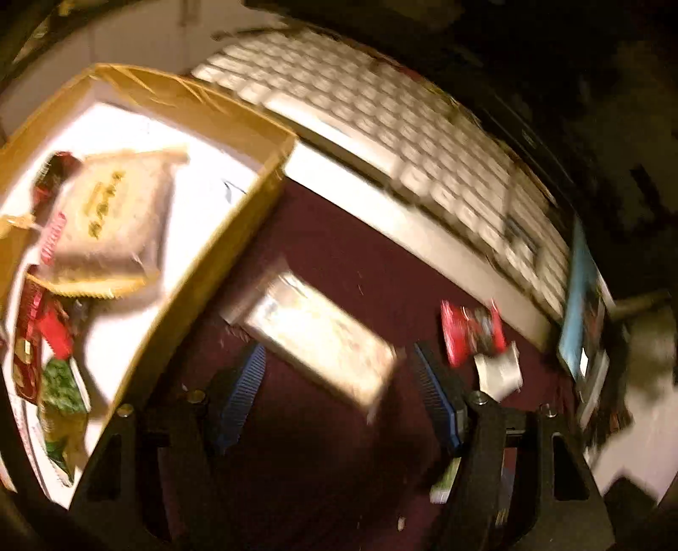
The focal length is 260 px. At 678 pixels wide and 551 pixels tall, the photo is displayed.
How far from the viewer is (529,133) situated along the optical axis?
17.6cm

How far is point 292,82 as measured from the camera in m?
0.150

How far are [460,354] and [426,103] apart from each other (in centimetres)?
20.2

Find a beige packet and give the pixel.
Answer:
[106,216]

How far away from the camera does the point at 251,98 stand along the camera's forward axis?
0.139m

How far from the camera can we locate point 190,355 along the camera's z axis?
106 mm

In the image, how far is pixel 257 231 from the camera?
137mm

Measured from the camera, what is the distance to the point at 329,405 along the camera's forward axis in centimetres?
12.0

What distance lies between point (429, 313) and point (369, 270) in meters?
0.048

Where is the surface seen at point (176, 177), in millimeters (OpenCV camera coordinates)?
(-96, -61, 127)

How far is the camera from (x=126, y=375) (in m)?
0.061

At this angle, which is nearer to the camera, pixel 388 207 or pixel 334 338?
pixel 334 338

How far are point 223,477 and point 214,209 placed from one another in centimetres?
14.1

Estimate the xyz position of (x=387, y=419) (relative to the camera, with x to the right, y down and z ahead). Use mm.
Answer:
(28, 77, 127)

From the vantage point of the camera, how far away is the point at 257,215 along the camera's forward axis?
121 millimetres

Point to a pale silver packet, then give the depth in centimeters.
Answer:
[318, 335], 12.2 centimeters

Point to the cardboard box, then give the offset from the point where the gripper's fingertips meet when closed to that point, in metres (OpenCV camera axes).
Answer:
(237,237), offset (-0.044, -0.054, -0.019)

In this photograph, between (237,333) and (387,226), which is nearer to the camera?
(237,333)

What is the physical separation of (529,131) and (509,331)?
0.197m

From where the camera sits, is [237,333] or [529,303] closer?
[237,333]
